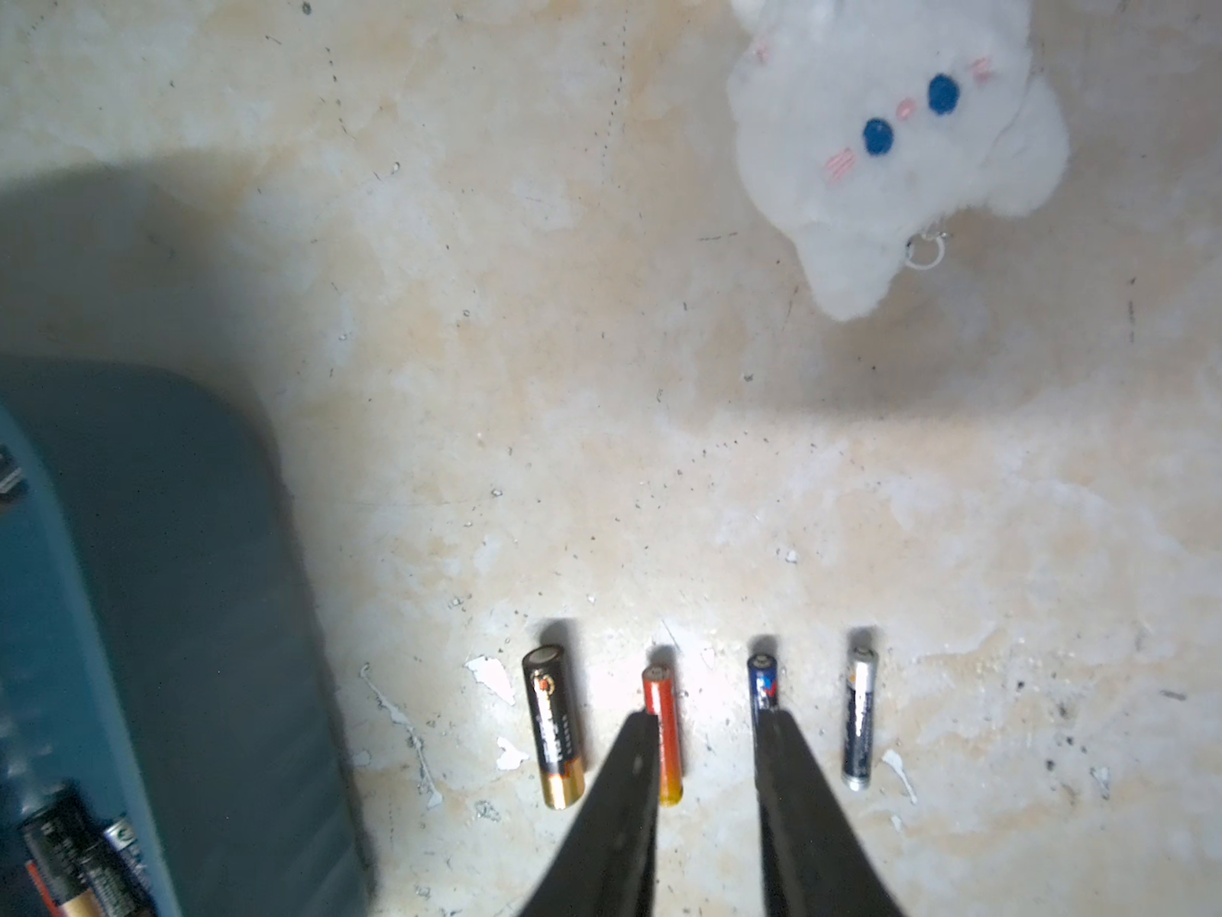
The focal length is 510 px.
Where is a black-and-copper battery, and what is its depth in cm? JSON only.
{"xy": [554, 727], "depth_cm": 16.9}
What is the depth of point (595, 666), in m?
0.178
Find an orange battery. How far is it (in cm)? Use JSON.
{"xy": [663, 690], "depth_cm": 16.8}
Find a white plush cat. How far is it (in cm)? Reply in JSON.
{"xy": [897, 134], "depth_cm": 11.4}
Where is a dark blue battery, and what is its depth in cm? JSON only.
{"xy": [764, 686], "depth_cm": 16.5}
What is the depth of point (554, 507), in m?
0.172
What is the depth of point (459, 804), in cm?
19.0
